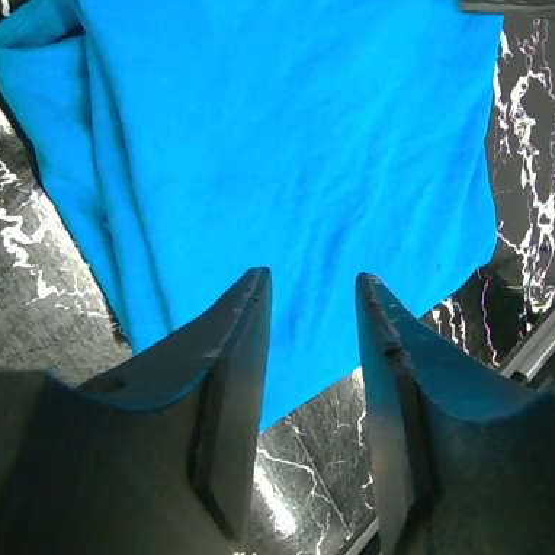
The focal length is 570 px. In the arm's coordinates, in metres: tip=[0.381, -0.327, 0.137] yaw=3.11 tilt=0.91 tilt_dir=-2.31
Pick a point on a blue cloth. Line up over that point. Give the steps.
Blue cloth: pixel (281, 112)
Where the gripper would land: (158, 218)
Gap right in the picture ≈ 0.061 m
Gap up in the picture ≈ 0.039 m
Picture right, in the arm's axes = (cos(yaw), sin(yaw)) = (cos(3.11), sin(3.11)) = (-1.000, 0.032)
Picture up, in the arm's axes = (-sin(yaw), cos(yaw)) = (-0.032, -1.000)
Move = gap right · picture right + gap up · picture up = 0.061 · (-1.000, 0.032) + 0.039 · (-0.032, -1.000) = (-0.062, -0.037) m
New position = tip + move = (0.381, -0.327) + (-0.062, -0.037) = (0.319, -0.364) m
Length of the move = √((-0.062)² + (-0.037)²) = 0.072 m
Lined up to begin with (within 0.02 m)? 0.072 ≥ 0.02, so no
